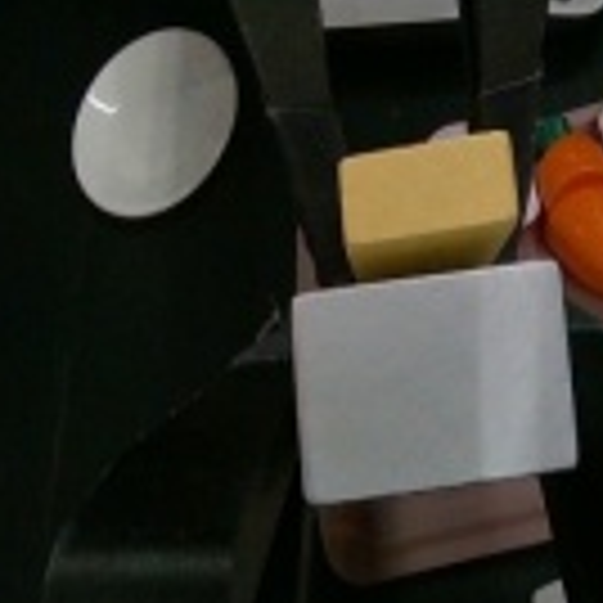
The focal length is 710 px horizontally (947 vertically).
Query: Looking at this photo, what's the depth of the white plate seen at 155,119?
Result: 0.447m
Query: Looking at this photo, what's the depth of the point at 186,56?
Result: 0.459m
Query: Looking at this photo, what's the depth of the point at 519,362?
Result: 0.086m
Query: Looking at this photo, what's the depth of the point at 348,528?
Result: 0.327m
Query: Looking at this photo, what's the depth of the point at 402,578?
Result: 0.317m
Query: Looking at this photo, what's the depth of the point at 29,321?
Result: 0.421m
